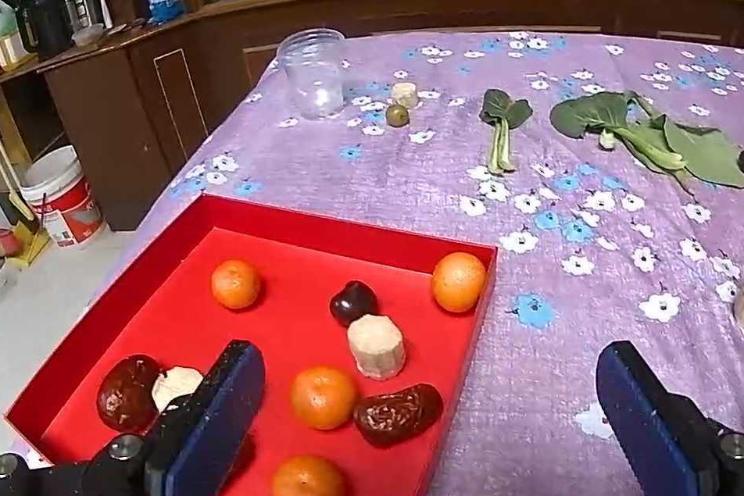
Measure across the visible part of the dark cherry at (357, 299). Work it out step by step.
Real size ≈ 2.9 cm
Edge pixels: (330, 311), (374, 293)
Size in pixels = √((374 − 330)² + (311 − 293)²) = 48 px
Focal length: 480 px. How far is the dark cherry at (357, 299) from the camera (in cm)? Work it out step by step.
Distance from the camera = focal length × real size / size in pixels = 480 × 2.9 / 48 = 29.0 cm
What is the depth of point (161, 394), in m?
0.217
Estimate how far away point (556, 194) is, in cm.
38.3
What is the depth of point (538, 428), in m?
0.230
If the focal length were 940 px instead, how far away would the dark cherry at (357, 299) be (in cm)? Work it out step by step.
Distance from the camera = focal length × real size / size in pixels = 940 × 2.9 / 48 = 56.8 cm
